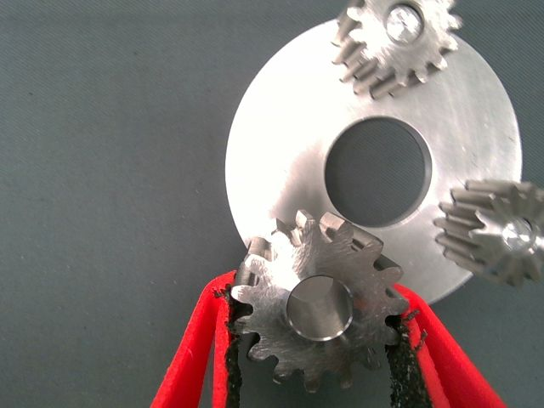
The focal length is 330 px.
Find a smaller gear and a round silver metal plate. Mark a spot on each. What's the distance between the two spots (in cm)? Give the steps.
Smaller gear: at (491, 225), depth ≈ 13.2 cm
Round silver metal plate: at (295, 110), depth ≈ 14.5 cm
Offset in the image plane ≈ 9.3 cm
Depth offset = 14.5 − 13.2 = 1.3 cm
Total distance = √(offset in the image plane² + depth offset²) = √(9.3² + 1.3²) = 9.4 cm
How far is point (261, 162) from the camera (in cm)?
14.7
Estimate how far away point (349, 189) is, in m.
0.160
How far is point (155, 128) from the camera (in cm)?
14.9
